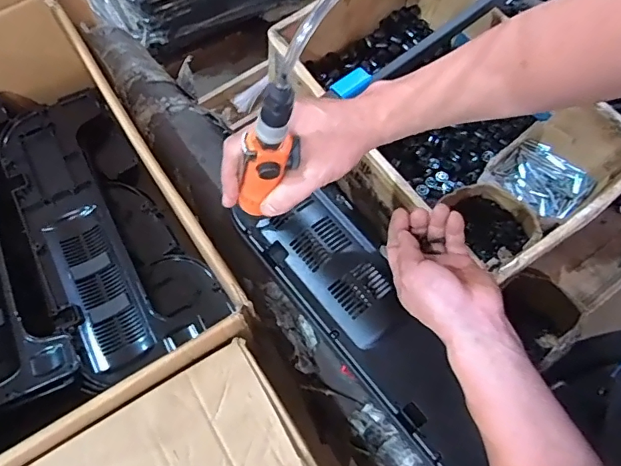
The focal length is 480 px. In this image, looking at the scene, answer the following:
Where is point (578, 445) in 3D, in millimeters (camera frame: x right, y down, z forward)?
(224, 178, 421)

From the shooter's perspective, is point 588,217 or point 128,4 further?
point 128,4

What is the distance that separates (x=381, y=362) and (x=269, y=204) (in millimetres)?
227

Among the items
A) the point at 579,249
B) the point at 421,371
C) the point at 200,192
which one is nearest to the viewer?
the point at 421,371

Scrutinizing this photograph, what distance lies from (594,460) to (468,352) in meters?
0.125

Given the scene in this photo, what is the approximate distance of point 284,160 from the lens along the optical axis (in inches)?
15.53

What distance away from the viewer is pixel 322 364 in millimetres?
592

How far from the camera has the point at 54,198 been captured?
68.9cm

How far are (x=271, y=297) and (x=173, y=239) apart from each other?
215mm

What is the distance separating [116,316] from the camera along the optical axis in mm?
630

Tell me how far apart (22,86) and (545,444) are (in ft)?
2.853

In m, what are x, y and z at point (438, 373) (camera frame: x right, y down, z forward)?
(0.138, 0.153, 0.534)

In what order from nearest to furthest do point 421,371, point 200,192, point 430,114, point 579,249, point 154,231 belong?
point 430,114, point 421,371, point 200,192, point 154,231, point 579,249

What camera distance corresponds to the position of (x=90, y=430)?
48.9 centimetres

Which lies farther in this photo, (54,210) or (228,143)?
(54,210)

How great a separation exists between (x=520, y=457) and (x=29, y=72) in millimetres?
855

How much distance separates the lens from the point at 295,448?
499 mm

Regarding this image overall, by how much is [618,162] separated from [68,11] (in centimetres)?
88.3

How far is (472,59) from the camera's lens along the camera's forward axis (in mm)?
398

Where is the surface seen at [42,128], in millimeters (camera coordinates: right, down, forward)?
(-428, -166, 731)

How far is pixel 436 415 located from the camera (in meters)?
0.524

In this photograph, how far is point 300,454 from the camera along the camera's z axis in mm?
497
